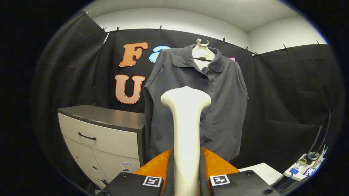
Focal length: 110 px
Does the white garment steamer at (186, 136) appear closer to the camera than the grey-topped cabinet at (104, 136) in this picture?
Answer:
yes
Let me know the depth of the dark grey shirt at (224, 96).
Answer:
roughly 45.4 cm
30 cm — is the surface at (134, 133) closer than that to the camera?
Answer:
no
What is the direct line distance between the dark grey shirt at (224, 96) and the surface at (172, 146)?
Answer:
roughly 33.4 cm
